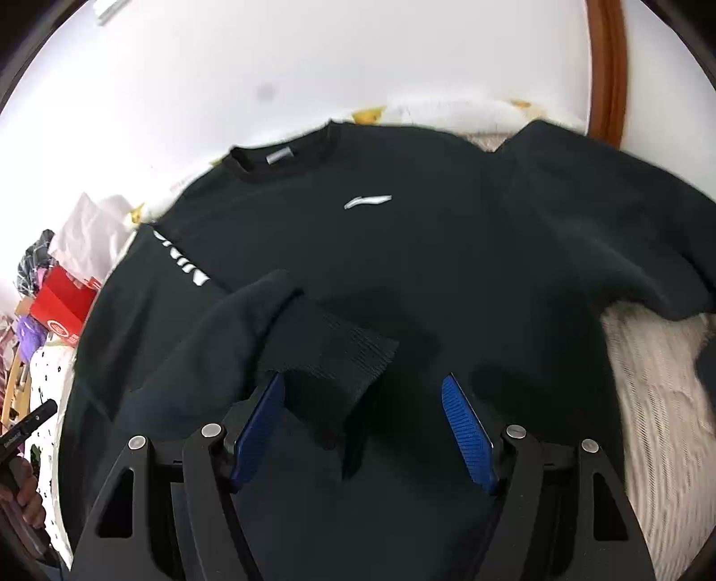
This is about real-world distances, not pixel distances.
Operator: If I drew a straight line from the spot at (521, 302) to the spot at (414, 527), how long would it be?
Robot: Roughly 0.135m
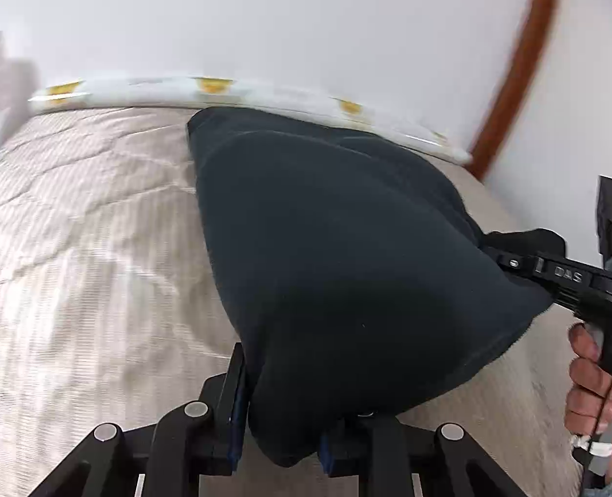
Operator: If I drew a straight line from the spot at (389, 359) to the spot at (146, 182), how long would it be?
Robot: Roughly 0.261m
